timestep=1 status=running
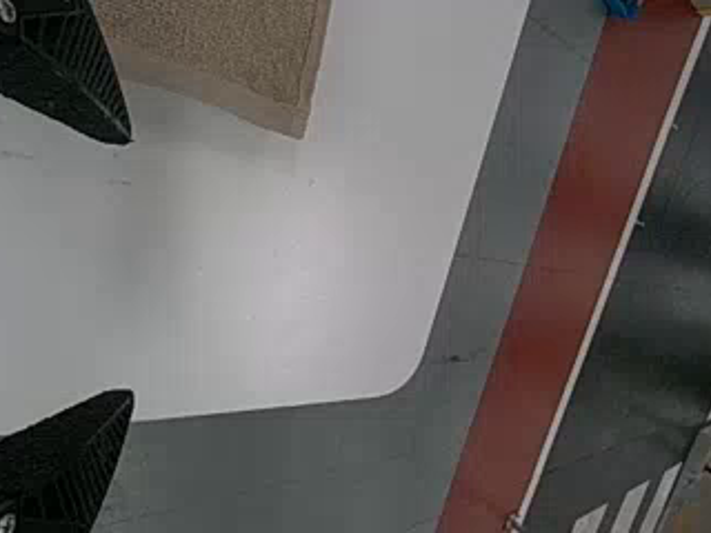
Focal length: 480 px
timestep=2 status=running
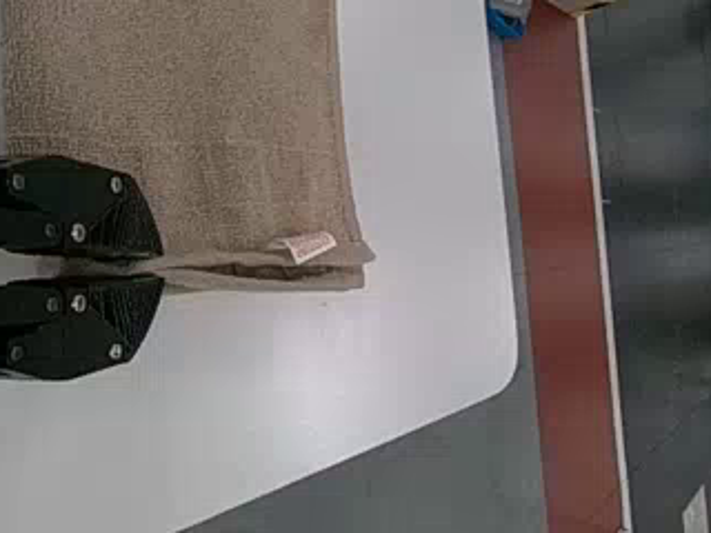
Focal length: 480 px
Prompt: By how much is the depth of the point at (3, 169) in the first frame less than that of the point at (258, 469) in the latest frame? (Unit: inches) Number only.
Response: 2

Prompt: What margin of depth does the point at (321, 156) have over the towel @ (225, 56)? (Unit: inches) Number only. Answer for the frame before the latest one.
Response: 3

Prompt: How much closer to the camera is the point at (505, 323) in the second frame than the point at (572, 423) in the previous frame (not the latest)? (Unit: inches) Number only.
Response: 102

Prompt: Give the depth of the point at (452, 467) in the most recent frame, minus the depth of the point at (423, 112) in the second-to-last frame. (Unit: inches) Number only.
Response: 53

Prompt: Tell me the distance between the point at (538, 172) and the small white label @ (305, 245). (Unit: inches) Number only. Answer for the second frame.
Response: 88

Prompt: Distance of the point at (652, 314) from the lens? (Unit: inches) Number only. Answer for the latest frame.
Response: 129

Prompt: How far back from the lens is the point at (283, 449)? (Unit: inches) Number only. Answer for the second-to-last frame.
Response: 59

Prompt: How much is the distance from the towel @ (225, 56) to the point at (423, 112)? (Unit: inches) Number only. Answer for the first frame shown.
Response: 6

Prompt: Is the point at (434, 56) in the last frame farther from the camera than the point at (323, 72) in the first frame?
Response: Yep

